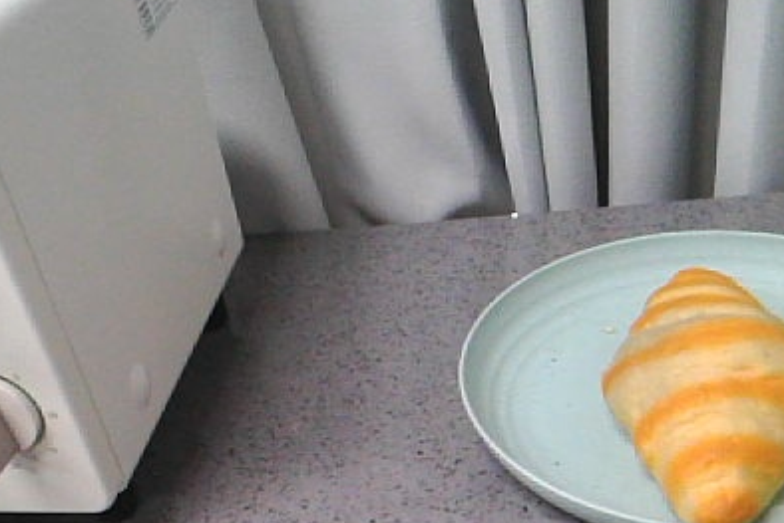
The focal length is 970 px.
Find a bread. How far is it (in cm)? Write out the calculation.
Position in the image: (721, 392)
Opposite edges: (652, 478), (776, 315)
Size in pixels = sqrt((776 - 652)**2 + (478 - 315)**2) = 205 px
Physical size ~ 7.6 cm
Distance from the camera = focal length * physical size / size in pixels = 970 * 7.6 / 205 = 36.0 cm
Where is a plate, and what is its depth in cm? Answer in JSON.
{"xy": [550, 364], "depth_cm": 44.5}
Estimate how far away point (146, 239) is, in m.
0.407
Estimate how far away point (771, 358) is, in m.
0.351
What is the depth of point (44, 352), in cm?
33.8
